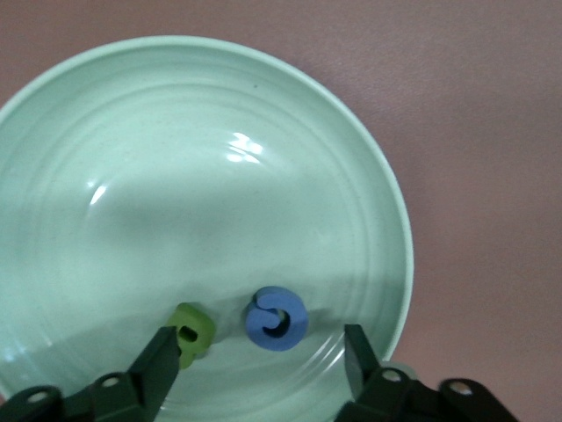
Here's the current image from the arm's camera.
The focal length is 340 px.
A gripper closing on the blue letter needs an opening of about 3.1 centimeters.
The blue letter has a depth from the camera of 16.8 centimeters.
